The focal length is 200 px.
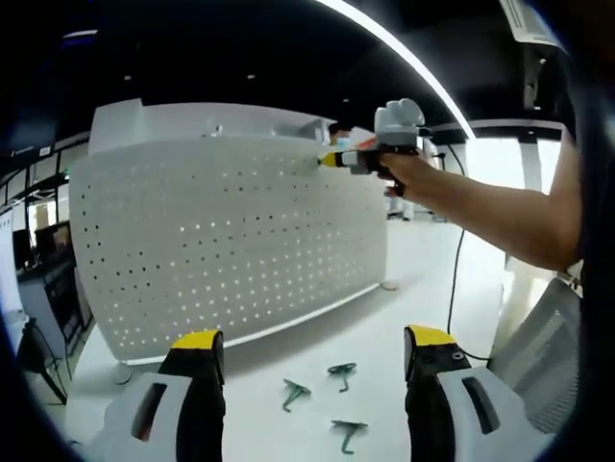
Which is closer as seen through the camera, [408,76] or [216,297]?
[216,297]

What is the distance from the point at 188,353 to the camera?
0.073 m

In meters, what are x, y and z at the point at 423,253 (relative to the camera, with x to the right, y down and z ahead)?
(0.511, 0.081, 0.830)

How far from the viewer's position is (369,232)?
1.678 ft

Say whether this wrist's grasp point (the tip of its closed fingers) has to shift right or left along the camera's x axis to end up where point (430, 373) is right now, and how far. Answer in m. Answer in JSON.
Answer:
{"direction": "right", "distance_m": 0.049}

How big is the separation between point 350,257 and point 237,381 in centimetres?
36.0

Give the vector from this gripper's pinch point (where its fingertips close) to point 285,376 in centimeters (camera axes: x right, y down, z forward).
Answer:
(-3.6, 16.7, 13.6)

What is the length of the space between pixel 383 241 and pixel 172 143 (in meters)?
0.549

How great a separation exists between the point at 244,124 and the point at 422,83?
2.905 m

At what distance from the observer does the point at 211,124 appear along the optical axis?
2305 mm

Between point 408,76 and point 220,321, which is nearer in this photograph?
point 220,321

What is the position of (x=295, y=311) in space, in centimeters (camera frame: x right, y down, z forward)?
(-3.3, 15.9, 41.0)

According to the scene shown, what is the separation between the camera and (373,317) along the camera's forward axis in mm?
411

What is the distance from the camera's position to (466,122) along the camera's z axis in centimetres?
274.8

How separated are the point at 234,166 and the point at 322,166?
0.179 meters

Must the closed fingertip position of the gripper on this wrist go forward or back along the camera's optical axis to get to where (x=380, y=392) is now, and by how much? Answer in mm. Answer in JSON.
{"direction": "forward", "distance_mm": 88}

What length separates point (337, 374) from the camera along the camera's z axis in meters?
0.260

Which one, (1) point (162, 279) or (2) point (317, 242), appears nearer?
(1) point (162, 279)

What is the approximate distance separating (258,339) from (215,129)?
2369mm

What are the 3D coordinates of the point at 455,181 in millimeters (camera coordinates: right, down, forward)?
(193, -73, 218)

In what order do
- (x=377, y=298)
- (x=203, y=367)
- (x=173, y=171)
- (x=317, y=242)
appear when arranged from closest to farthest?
(x=203, y=367) < (x=173, y=171) < (x=317, y=242) < (x=377, y=298)

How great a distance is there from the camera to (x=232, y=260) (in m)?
0.322

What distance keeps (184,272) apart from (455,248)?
1.077 metres

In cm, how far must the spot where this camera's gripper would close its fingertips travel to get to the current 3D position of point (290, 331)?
29.9

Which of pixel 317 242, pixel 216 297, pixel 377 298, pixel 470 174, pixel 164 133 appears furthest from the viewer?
pixel 470 174

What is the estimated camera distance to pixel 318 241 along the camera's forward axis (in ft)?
1.380

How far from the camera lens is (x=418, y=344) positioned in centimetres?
8.0
